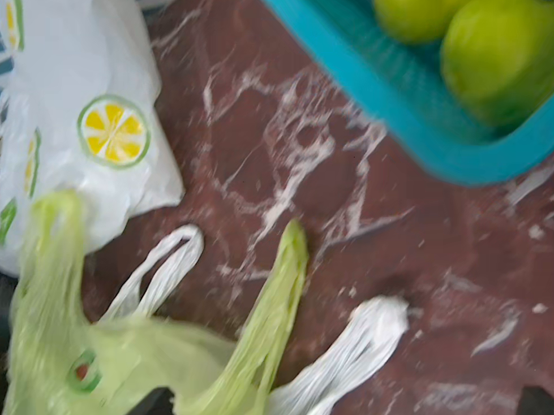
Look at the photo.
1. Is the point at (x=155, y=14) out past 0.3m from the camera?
Yes
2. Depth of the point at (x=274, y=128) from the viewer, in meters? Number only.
0.361
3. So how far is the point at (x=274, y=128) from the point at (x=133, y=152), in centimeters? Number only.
13.4
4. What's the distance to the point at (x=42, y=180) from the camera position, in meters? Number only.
0.436
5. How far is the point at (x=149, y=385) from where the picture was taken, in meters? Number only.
0.337
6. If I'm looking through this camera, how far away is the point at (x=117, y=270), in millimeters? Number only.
510
